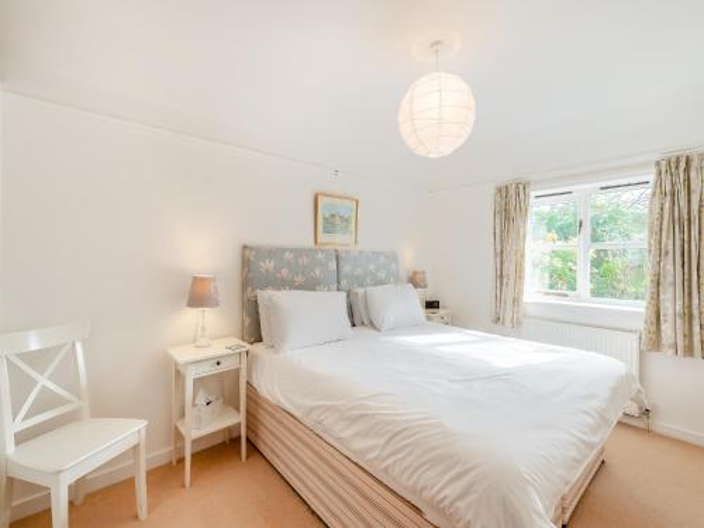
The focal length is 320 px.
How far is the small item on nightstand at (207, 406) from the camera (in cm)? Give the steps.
Edge pixels: (201, 387), (201, 429)
Physical span ≈ 27.5 cm
Span in the image = 429 - 387 = 42 px
Distance from the camera = focal length * physical span / span in the image = 320 * 27.5 / 42 = 209.5 cm
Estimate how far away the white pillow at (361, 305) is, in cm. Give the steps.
Edge pixels: (356, 287), (362, 326)
Physical span ≈ 36.7 cm
Span in the image = sqrt((362 - 356)^2 + (326 - 287)^2) = 39 px
Distance from the camera = focal length * physical span / span in the image = 320 * 36.7 / 39 = 301.1 cm
